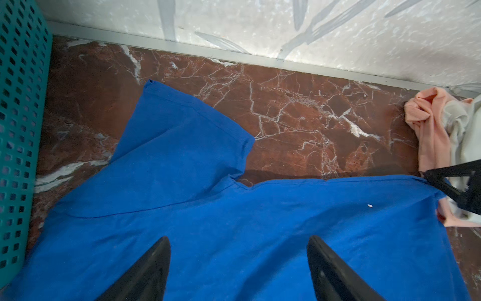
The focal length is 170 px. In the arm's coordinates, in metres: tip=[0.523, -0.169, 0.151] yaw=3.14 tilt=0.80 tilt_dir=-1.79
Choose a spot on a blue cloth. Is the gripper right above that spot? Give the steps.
Blue cloth: at (238, 230)
Where the gripper would land: (216, 225)
Gap right in the image ~ 0.029 m
Gap up in the image ~ -0.007 m
Image right, in the arm's axes = (cos(yaw), sin(yaw)) = (cos(3.14), sin(3.14)) = (-1.000, 0.002)
Image up, in the arm's axes = (-sin(yaw), cos(yaw)) = (-0.002, -1.000)
Move = gap right * image right + gap up * image up = 0.029 * (-1.000, 0.002) + (-0.007) * (-0.002, -1.000) = (-0.029, 0.007) m
Goal = tip + move = (0.523, -0.169) + (-0.029, 0.007) = (0.494, -0.162) m
Length of the move = sqrt((-0.029)**2 + 0.007**2) = 0.030 m
Lined up (within 0.02 m)? 0.030 >= 0.02, so no
